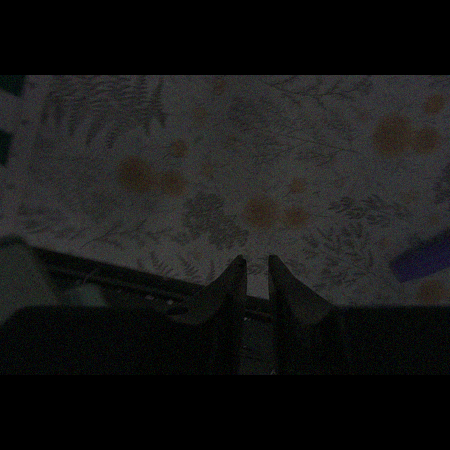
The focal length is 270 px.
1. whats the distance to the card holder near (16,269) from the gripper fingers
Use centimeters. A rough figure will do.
11 centimeters from the fingertips.
